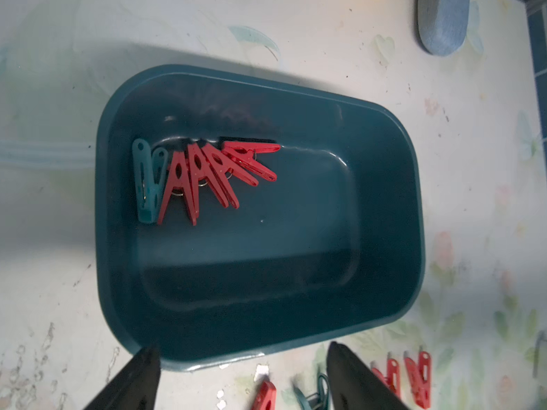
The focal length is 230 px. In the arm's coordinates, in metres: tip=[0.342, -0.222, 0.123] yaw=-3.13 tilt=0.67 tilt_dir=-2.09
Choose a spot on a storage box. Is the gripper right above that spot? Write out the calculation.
Storage box: at (415, 210)
Where the gripper would land: (195, 291)
Gap right in the picture ~ 0.180 m
Gap up in the picture ~ 0.062 m
Picture right, in the arm's axes = (cos(yaw), sin(yaw)) = (cos(-3.13), sin(-3.13)) = (-1.000, -0.012)
Picture up, in the arm's axes = (-sin(yaw), cos(yaw)) = (0.012, -1.000)
Move = gap right * picture right + gap up * picture up = 0.180 * (-1.000, -0.012) + 0.062 * (0.012, -1.000) = (-0.179, -0.064) m
Target = tip + move = (0.342, -0.222) + (-0.179, -0.064) = (0.163, -0.286) m
Distance to move = sqrt((-0.179)**2 + (-0.064)**2) = 0.190 m
Lined up (within 0.02 m)? 0.190 >= 0.02, so no
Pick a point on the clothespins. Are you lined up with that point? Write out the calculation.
Clothespins: at (205, 174)
Where the gripper would land: (195, 291)
Gap right in the picture ~ 0.005 m
Gap up in the picture ~ 0.091 m
Picture right, in the arm's axes = (cos(yaw), sin(yaw)) = (cos(-3.13), sin(-3.13)) = (-1.000, -0.012)
Picture up, in the arm's axes = (-sin(yaw), cos(yaw)) = (0.012, -1.000)
Move = gap right * picture right + gap up * picture up = 0.005 * (-1.000, -0.012) + 0.091 * (0.012, -1.000) = (-0.004, -0.091) m
Target = tip + move = (0.342, -0.222) + (-0.004, -0.091) = (0.338, -0.313) m
Distance to move = sqrt((-0.004)**2 + (-0.091)**2) = 0.091 m
Lined up (within 0.02 m)? 0.091 >= 0.02, so no
